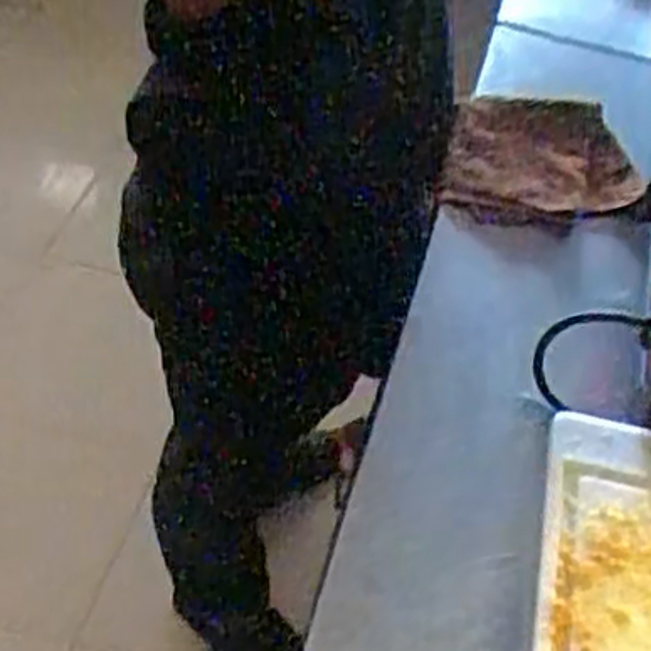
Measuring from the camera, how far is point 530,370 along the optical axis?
2.713ft

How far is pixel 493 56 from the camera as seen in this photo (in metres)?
1.134

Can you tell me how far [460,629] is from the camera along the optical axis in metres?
0.642

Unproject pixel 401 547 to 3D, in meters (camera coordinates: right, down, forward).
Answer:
(0.050, 0.146, 0.690)

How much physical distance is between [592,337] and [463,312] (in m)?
0.121

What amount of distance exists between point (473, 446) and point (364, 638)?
0.567 feet

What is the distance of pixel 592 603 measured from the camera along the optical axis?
0.659 m

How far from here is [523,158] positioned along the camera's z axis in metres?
0.995

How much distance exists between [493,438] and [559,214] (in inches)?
11.57

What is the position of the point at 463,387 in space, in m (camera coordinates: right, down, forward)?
(0.103, 0.048, 0.799)

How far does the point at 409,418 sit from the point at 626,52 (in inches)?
23.88

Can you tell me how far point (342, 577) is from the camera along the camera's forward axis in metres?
0.684

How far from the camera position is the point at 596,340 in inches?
31.06

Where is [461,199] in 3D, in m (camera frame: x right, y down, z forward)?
(0.120, -0.107, 0.968)

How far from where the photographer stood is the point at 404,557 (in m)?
0.684

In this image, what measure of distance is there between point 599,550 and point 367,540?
152 millimetres

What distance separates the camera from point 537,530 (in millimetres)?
694
